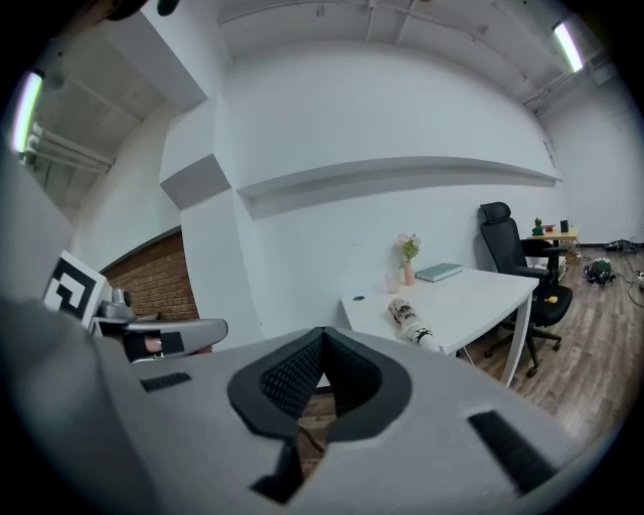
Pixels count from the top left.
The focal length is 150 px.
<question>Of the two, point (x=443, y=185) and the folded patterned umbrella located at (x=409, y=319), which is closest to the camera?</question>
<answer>The folded patterned umbrella located at (x=409, y=319).</answer>
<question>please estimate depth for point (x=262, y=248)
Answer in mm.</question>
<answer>908mm.</answer>
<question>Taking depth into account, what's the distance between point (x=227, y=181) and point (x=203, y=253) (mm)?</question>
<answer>418mm.</answer>
